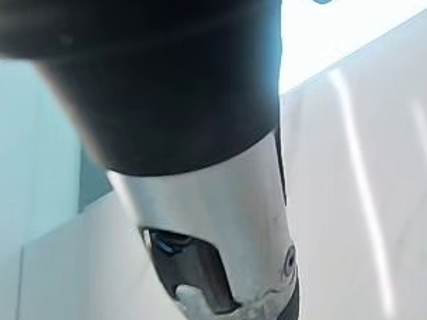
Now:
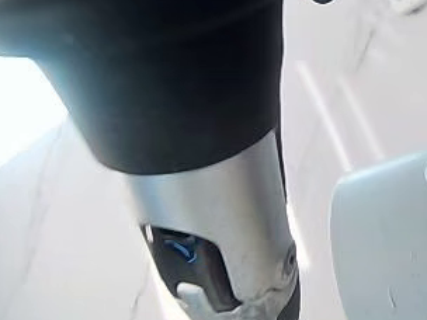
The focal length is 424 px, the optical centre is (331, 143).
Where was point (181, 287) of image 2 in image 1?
on the gripper
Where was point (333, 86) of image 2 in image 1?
out of view
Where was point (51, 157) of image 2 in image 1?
hidden
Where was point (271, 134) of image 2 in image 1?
on the gripper
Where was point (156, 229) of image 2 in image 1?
on the gripper
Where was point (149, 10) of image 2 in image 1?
on the gripper
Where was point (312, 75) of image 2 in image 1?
out of view
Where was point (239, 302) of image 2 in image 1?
on the gripper
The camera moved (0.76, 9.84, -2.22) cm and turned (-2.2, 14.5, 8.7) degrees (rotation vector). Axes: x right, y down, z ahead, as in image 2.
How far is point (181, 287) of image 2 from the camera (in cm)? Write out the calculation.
In image 1: it moves with the camera, so can't triangulate
Depth by eye ≈ 7.3 cm
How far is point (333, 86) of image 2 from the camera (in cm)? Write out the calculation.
In image 1: out of view, so can't triangulate
Depth by eye ≈ 91.6 cm
